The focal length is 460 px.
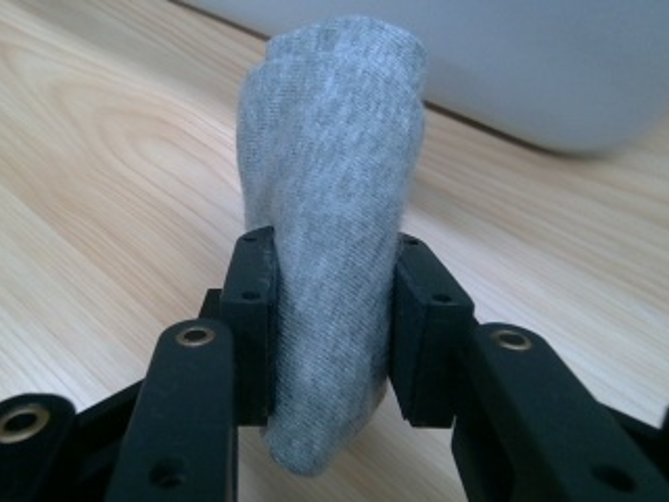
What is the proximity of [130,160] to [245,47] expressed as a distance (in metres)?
0.074

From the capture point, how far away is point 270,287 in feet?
0.256

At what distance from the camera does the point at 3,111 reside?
0.177 metres

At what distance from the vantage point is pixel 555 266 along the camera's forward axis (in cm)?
14.8

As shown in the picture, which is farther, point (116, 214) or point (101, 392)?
point (116, 214)

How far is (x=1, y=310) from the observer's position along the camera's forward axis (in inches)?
5.36

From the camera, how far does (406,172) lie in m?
0.090

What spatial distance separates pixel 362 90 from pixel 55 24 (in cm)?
20.1

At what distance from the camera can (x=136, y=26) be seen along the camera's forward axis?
204 mm

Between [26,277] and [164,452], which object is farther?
[26,277]

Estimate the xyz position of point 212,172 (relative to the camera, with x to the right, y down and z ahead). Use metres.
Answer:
(-0.045, -0.029, 0.164)

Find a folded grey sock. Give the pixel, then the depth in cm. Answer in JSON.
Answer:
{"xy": [333, 147], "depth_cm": 8.4}

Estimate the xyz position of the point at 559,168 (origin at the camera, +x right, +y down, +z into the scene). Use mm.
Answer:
(78, -29, 166)

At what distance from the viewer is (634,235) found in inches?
6.05

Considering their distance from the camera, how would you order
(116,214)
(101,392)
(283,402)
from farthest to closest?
(116,214), (101,392), (283,402)

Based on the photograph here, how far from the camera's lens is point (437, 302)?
0.074 meters

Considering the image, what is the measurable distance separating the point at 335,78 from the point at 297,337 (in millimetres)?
49

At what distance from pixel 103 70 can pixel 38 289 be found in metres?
0.105
